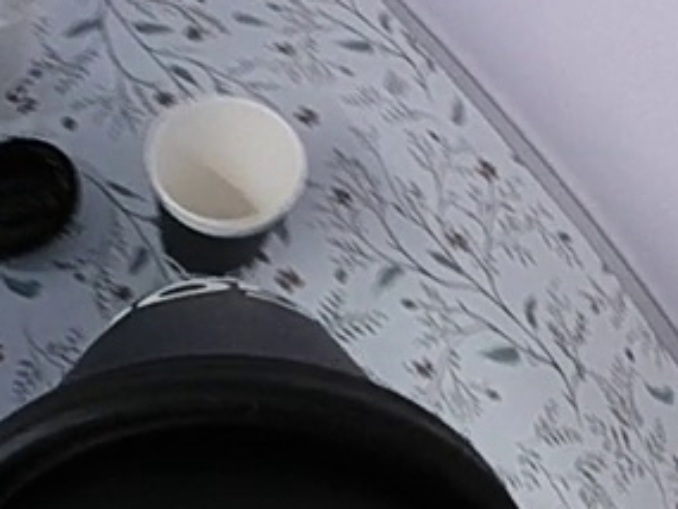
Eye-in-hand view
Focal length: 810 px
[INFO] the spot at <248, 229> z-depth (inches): 17.0
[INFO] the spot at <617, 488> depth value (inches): 20.7
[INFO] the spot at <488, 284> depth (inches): 22.8
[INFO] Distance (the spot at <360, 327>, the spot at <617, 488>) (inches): 8.4
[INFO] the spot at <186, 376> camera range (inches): 3.3
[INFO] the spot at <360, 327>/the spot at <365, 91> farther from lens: spot at <365, 91>
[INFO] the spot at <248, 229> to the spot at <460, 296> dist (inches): 7.7
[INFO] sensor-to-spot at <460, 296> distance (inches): 22.4
